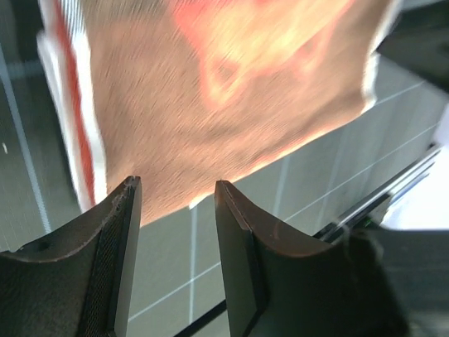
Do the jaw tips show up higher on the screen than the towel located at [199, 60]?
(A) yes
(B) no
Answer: (B) no
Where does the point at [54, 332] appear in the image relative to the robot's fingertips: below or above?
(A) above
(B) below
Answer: (B) below
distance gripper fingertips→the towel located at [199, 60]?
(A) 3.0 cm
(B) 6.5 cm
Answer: (B) 6.5 cm
